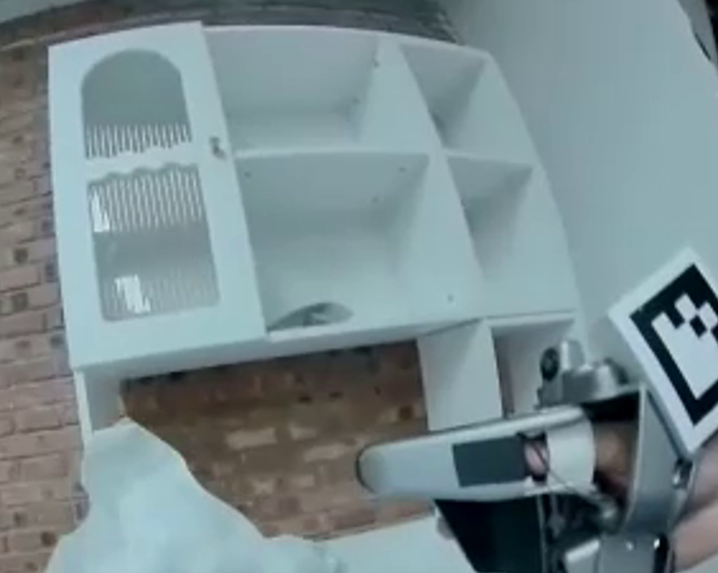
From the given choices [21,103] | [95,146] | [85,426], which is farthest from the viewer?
[21,103]

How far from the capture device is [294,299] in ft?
2.596

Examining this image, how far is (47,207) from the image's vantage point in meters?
0.705

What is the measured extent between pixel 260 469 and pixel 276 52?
0.869 metres

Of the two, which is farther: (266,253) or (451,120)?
(451,120)

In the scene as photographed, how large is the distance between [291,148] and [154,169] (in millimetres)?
225

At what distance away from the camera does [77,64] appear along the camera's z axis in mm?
550

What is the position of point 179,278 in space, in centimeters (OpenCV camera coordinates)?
(-24.6, -2.0, 51.3)

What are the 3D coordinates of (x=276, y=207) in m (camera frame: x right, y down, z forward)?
(-0.155, -0.160, 0.783)

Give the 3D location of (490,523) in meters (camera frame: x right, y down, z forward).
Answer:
(0.085, 0.127, 0.207)

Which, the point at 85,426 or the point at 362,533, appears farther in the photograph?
the point at 362,533

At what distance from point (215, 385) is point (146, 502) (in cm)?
71.2

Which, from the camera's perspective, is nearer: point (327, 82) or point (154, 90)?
point (154, 90)

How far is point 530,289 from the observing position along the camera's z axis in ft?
2.940

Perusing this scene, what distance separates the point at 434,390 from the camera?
854mm

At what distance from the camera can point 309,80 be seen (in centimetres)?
87.6

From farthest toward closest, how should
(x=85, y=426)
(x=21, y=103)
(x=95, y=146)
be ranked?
(x=21, y=103)
(x=95, y=146)
(x=85, y=426)

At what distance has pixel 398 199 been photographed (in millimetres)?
869

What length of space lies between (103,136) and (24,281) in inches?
15.82

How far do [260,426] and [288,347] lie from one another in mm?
250

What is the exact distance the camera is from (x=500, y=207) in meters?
0.953

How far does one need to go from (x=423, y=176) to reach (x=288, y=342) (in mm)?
426

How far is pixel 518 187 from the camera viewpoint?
0.913 m
